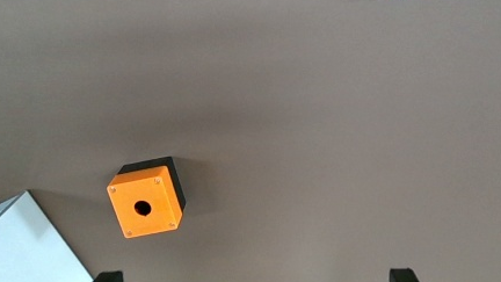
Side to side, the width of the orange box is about 0.09 metres.
